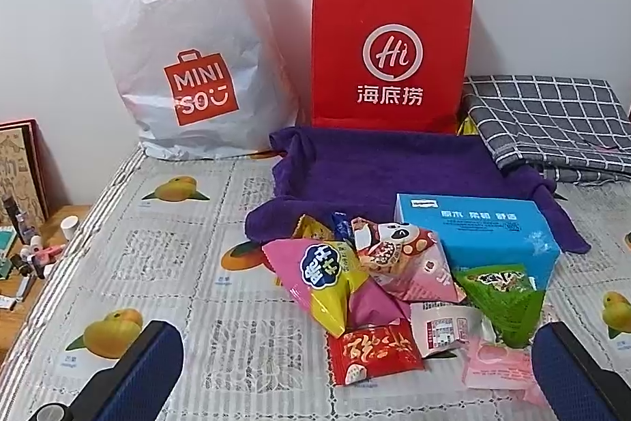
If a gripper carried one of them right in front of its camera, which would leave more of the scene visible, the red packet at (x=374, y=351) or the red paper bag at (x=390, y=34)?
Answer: The red packet.
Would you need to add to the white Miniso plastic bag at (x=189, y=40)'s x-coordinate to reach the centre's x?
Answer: Yes.
